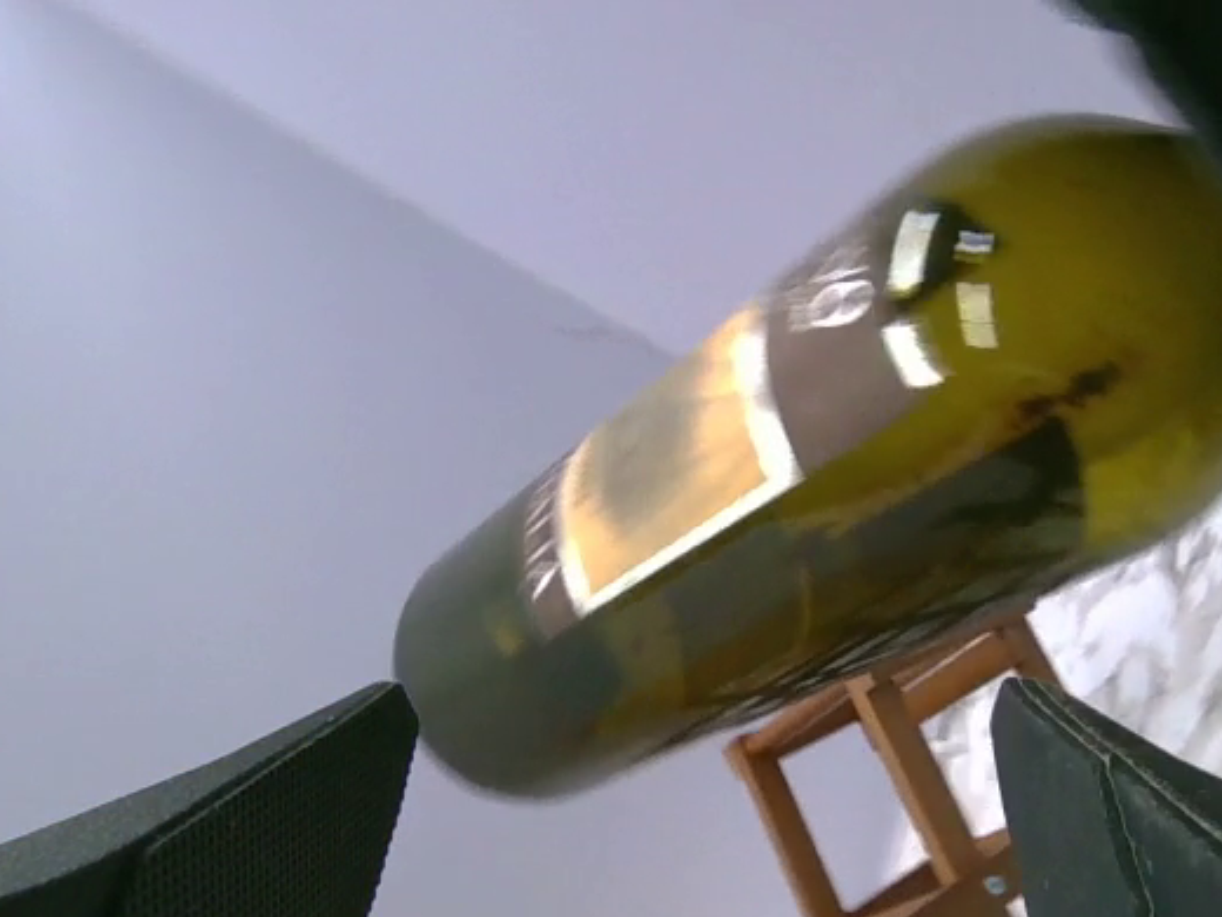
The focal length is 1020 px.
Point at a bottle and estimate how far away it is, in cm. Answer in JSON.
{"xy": [978, 400], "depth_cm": 14.1}
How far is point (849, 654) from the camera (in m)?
0.182
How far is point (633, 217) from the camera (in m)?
0.763
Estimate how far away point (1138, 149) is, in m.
0.145
